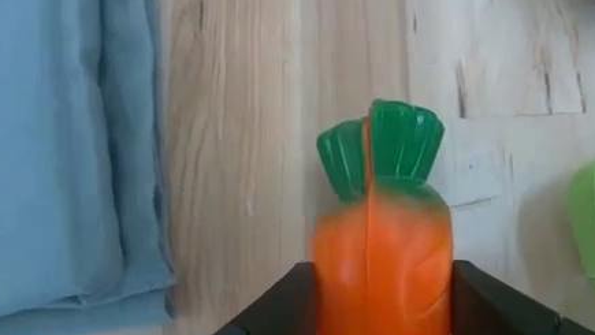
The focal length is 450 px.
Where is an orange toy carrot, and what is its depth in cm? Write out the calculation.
Position in the image: (385, 241)
Opposite edges: (318, 273), (449, 273)
Size in the image = 449 - 318 = 131 px
Real size ≈ 2.9 cm
Distance from the camera = focal length × real size / size in the image = 450 × 2.9 / 131 = 10.0 cm
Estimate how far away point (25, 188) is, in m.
0.107
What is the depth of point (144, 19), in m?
0.139
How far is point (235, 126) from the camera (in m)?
0.142
